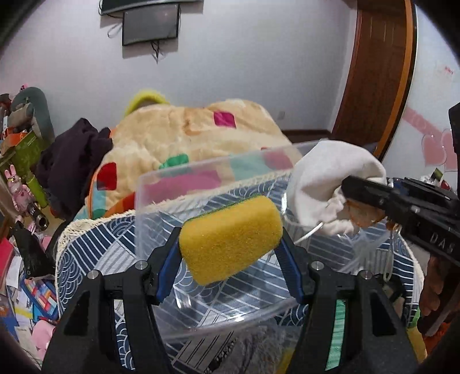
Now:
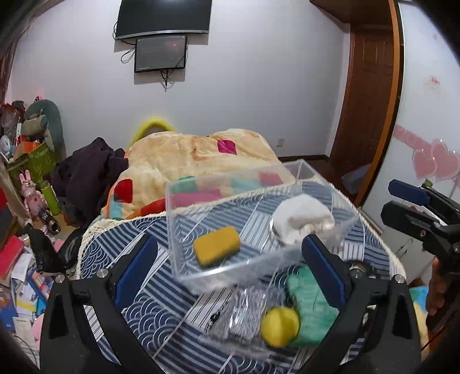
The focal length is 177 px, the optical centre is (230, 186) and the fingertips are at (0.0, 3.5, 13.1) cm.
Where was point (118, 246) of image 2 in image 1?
[91, 260]
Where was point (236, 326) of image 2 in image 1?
out of view
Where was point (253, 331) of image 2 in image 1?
out of view
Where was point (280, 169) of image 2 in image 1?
[290, 150]
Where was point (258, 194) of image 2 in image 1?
[266, 181]
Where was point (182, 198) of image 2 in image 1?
[168, 188]
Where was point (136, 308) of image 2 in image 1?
[119, 342]
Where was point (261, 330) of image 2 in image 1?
out of view
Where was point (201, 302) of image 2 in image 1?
[195, 342]
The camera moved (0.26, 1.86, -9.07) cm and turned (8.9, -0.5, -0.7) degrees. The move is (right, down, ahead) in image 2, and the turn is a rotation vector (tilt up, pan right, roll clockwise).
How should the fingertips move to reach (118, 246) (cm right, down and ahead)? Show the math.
Match in image 1: (91, 260)
Lens distortion: too large to triangulate
Depth by eye: about 24.4 cm
Right of the camera: about -19.1 cm
Down from the camera: about 10.3 cm
From the fingertips = (right, down, depth) - fingertips = (-19.1, 10.3, 24.4) - (0.0, 3.5, 13.1) = (-19.1, 6.8, 11.3) cm
Between the fingers? no
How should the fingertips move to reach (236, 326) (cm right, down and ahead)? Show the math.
Match in image 1: out of view, so can't triangulate
Depth by eye: about 13.4 cm
Right of the camera: about 0.7 cm
Down from the camera: about 13.9 cm
From the fingertips = (right, down, depth) - fingertips = (0.7, 13.9, 13.4) - (0.0, 3.5, 13.1) = (0.7, 10.4, 0.3) cm
Between the fingers? no
